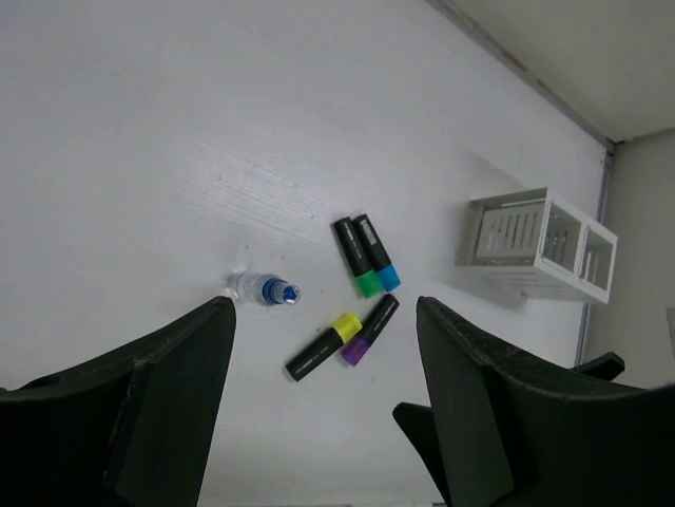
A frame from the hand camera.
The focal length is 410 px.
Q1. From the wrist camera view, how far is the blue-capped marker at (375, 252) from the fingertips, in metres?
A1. 0.380m

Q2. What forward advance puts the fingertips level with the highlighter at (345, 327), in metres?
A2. 0.171m

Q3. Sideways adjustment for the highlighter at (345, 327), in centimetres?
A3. 1.2cm to the right

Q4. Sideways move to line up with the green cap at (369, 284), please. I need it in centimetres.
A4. 4.3cm to the right

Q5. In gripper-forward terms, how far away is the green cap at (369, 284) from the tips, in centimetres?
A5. 22.1cm

